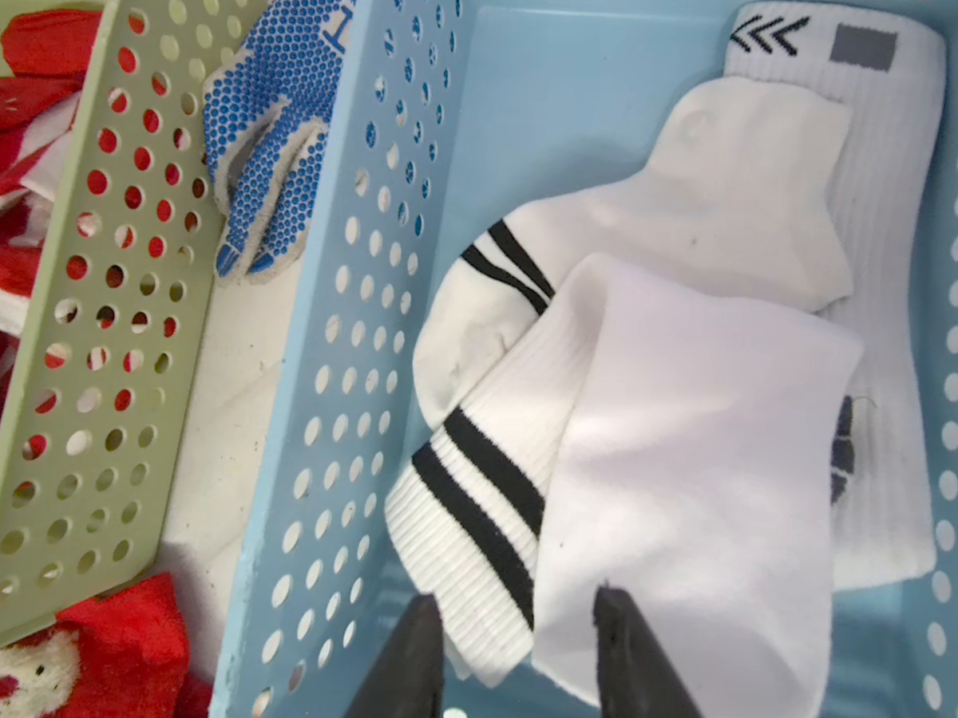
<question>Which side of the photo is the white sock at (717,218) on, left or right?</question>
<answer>right</answer>
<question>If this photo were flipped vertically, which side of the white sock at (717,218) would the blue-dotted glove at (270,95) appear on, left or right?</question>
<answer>left</answer>
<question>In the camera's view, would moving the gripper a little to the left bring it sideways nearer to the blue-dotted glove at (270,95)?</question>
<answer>yes</answer>
